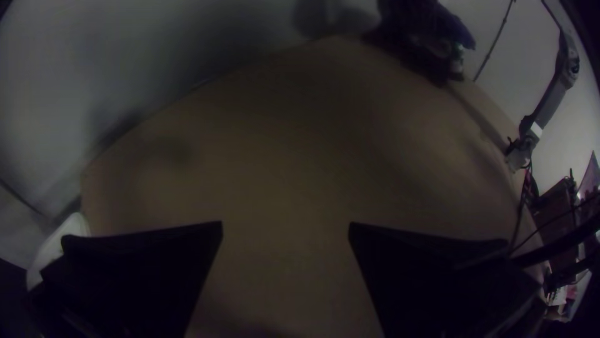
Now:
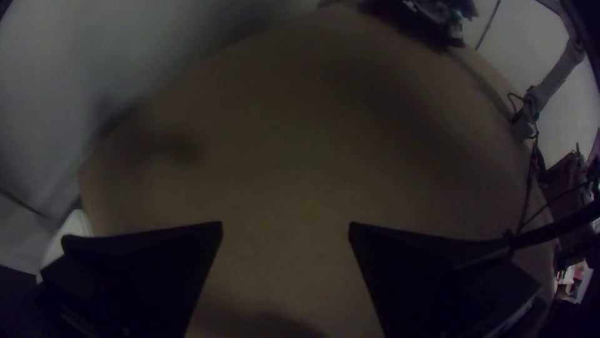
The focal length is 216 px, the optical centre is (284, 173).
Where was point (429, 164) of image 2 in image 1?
[424, 195]
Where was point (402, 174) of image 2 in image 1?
[398, 204]
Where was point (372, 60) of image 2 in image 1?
[376, 93]
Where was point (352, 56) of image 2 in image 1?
[357, 88]
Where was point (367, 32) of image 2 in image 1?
[372, 64]
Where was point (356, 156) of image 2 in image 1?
[357, 186]
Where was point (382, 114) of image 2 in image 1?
[382, 147]
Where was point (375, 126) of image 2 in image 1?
[376, 157]
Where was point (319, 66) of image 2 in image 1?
[326, 96]
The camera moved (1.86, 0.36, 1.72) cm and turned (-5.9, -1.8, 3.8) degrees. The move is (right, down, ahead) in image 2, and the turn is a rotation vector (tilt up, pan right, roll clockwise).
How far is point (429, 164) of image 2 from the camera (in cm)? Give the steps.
Match in image 1: (424, 195)
Lens distortion: too large to triangulate
Estimated depth ≈ 29.6 cm
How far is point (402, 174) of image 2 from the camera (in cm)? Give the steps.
Match in image 1: (398, 204)
Lens distortion: too large to triangulate
Estimated depth ≈ 29.4 cm
